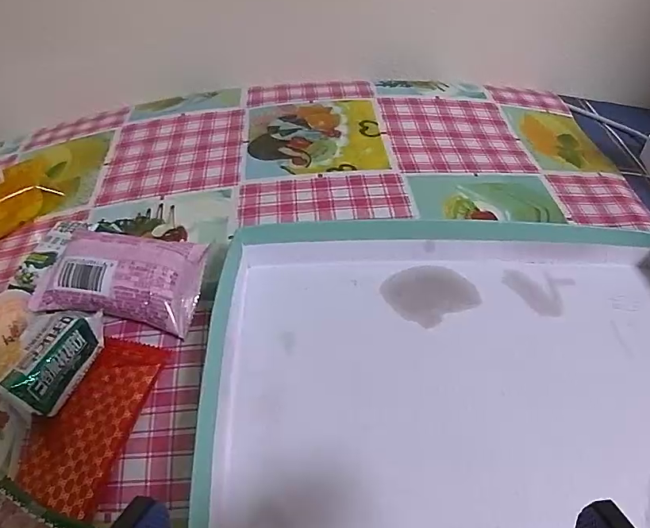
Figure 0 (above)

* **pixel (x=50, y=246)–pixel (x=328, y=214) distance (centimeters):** 20
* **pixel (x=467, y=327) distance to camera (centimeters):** 26
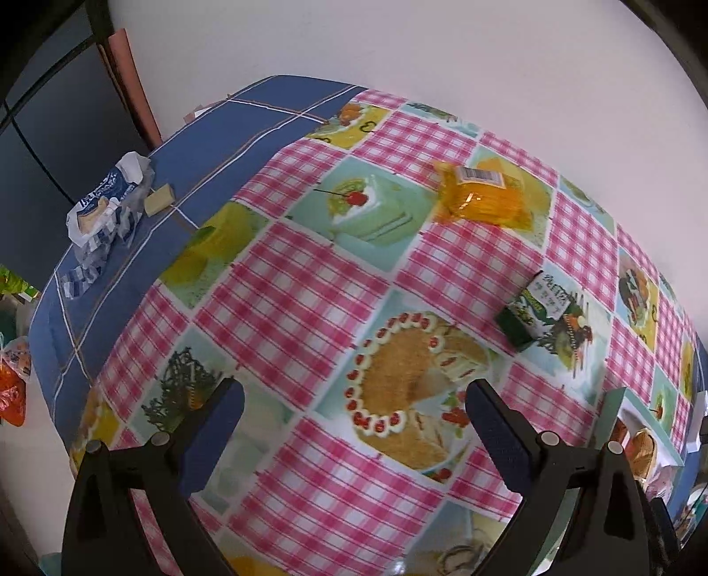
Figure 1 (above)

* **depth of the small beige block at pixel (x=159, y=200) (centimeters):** 25
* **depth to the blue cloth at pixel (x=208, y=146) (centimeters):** 31
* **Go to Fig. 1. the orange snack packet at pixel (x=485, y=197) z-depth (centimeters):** 21
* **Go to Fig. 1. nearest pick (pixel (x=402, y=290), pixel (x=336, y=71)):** pixel (x=402, y=290)
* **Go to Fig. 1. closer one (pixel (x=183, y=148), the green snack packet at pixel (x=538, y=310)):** green snack packet at pixel (x=538, y=310)
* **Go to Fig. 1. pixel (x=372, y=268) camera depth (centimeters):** 23
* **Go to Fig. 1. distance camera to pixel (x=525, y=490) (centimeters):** 5
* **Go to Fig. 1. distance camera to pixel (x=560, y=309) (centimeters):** 19
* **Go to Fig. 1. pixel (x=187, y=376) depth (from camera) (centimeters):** 19
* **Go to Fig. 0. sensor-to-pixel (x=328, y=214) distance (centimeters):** 34
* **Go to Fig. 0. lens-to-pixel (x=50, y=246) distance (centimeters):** 30
